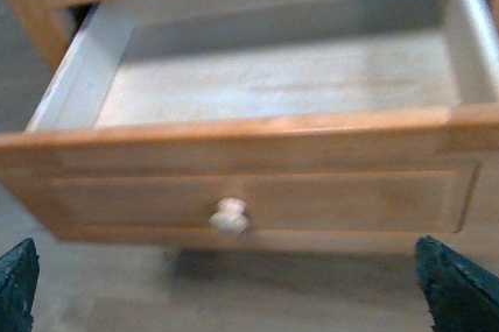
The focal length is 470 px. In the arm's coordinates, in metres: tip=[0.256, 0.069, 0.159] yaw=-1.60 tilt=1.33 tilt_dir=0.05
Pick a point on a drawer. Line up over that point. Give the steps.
Drawer: at (337, 98)
Going straight down, the gripper lands: below the image
Offset right in the image ~ 0.071 m
Offset up in the image ~ 0.259 m
Image right, in the arm's axes = (cos(yaw), sin(yaw)) = (cos(-1.60), sin(-1.60)) = (-0.029, -1.000)
Image up, in the arm's axes = (-sin(yaw), cos(yaw)) = (1.000, -0.029)
Move = offset right * image right + offset up * image up = 0.071 * (-0.029, -1.000) + 0.259 * (1.000, -0.029) = (0.257, -0.079) m
Target = tip + move = (0.256, 0.069) + (0.257, -0.079) = (0.513, -0.010) m
Length of the move = sqrt(0.257**2 + (-0.079)**2) = 0.269 m
Lined up before moving (within 0.02 m)? 0.269 >= 0.02, so no
